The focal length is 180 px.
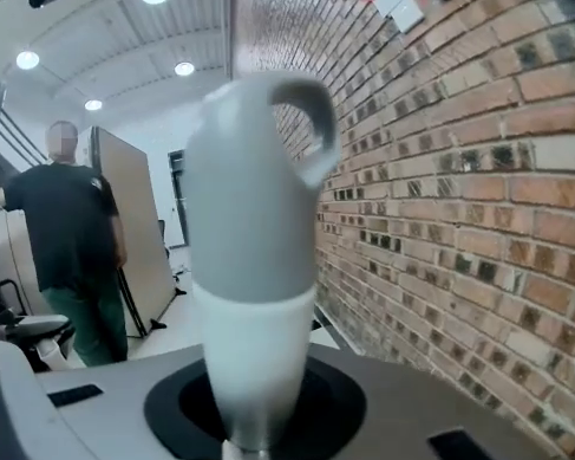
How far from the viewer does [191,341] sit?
111.3 centimetres

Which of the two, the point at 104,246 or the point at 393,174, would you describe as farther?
the point at 104,246

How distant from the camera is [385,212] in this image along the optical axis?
616 millimetres

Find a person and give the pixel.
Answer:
[67,243]

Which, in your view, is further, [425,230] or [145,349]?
[145,349]

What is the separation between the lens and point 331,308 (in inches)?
44.61

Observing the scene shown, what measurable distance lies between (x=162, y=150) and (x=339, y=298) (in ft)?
21.042

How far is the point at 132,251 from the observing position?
3.915 feet

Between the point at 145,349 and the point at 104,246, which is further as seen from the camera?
the point at 145,349

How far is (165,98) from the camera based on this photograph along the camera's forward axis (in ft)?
14.716

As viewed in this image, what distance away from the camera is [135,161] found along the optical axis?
4.591 feet

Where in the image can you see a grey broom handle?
(249,219)

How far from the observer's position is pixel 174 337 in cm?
113.1

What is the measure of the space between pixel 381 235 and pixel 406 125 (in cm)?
37.9

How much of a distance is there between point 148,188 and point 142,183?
5.00 inches

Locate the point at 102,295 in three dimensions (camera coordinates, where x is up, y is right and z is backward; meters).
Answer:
(-0.329, -0.971, -0.604)

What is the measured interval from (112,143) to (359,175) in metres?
1.864

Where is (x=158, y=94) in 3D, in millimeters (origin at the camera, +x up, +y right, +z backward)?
(4771, -4125, -4343)

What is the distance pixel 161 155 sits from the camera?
15.464ft
